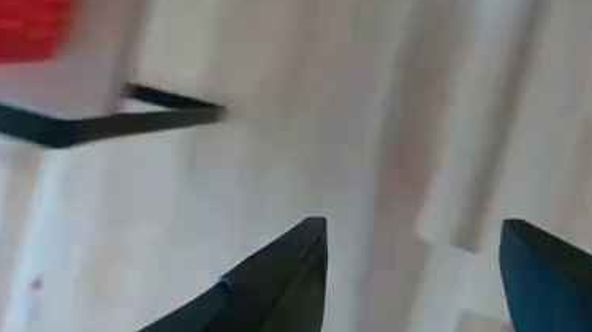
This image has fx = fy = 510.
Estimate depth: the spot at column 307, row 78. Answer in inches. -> 14.1 in.
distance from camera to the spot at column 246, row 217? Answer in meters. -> 0.370 m.
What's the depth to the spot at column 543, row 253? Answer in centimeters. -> 8.2 cm.
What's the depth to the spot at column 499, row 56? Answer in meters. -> 0.335 m.
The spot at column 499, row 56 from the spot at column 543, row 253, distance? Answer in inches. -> 11.2 in.
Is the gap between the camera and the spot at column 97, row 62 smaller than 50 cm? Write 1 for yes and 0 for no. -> 1
